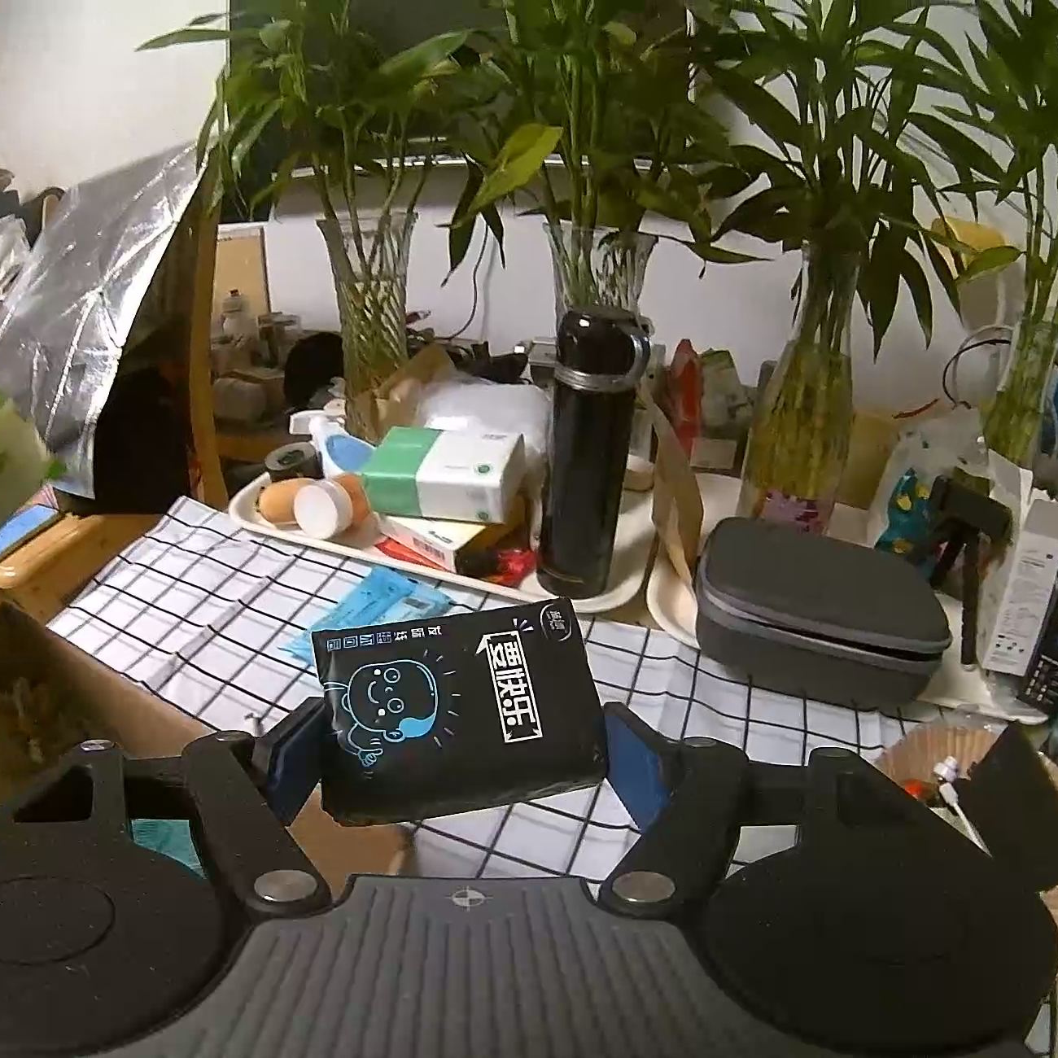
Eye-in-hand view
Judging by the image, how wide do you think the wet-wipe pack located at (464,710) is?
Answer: Somewhere near 5.5 centimeters.
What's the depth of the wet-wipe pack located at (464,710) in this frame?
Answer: Looks like 12.2 centimeters.
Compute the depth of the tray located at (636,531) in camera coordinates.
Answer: Close to 59.4 centimeters.
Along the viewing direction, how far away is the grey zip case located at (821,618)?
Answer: Close to 37.3 centimeters.
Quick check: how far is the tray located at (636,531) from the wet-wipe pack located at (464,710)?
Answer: ~50.5 centimeters
